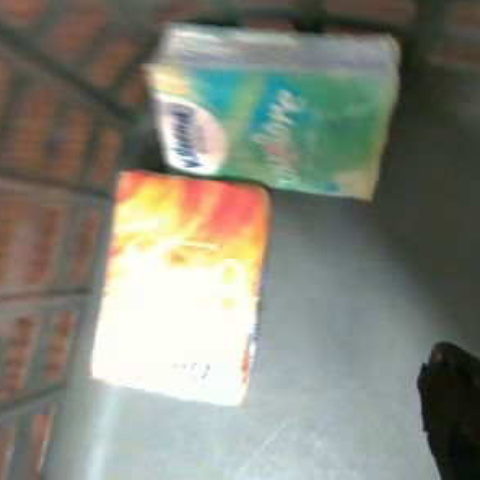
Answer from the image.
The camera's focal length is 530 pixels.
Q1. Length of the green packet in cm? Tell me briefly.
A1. 7.3 centimeters end to end.

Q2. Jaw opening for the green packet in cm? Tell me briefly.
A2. The green packet: about 5.0 centimeters.

